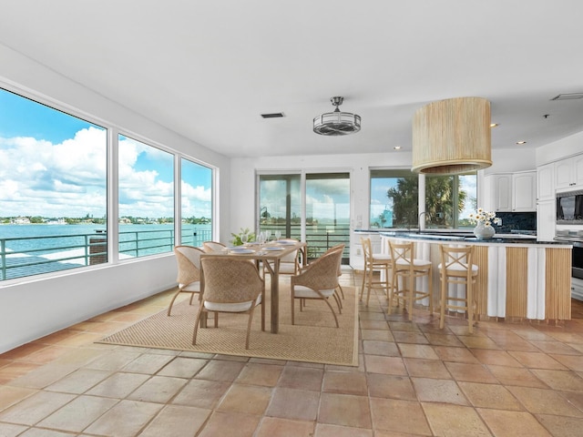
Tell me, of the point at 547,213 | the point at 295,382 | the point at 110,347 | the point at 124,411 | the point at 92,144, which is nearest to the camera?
the point at 124,411

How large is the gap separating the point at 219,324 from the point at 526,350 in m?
2.93

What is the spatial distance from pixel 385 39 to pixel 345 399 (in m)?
2.65

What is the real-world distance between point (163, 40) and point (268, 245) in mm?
2443

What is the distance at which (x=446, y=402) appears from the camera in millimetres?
1875

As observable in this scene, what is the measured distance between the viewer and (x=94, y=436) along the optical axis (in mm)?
1577

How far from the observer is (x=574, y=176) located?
15.1 ft

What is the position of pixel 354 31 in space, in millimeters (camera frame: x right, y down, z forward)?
(482, -1425, 2295)

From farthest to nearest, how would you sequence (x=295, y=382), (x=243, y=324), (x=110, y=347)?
(x=243, y=324) > (x=110, y=347) > (x=295, y=382)

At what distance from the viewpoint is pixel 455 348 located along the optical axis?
2695 millimetres

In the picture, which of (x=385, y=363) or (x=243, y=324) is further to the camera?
(x=243, y=324)

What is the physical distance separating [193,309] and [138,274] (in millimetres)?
1075

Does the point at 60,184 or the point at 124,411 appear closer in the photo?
the point at 124,411

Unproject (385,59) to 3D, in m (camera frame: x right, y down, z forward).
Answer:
(0.85, -1.43, 2.72)

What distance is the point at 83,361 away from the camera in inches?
94.9

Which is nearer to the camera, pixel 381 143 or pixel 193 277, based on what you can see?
pixel 193 277

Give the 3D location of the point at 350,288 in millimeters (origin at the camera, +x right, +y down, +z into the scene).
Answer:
(975, 1156, 5004)

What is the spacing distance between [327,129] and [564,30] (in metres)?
2.15

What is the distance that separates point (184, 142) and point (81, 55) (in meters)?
2.77

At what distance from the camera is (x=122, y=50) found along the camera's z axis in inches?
103

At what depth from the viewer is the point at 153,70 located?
2.97 metres

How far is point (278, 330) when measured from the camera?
3.06 m

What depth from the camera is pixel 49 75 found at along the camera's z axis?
2977mm
